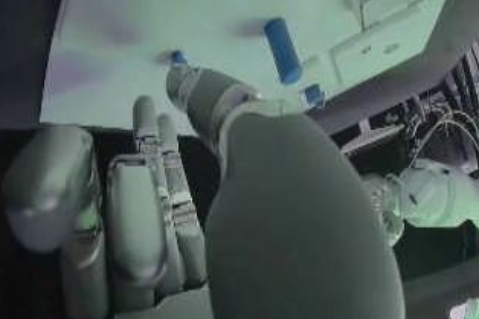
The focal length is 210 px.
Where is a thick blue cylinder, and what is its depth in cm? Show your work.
Position in the image: (289, 67)
Endpoints: (273, 21), (294, 83)
Size in pixels = sqrt((294 - 273)^2 + (83 - 21)^2) = 65 px
Real size: about 3.9 cm
Distance = focal length * real size / size in pixels = 210 * 3.9 / 65 = 12.6 cm
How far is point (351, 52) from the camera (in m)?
0.19
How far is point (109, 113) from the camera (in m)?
0.20
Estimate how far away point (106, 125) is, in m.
0.21
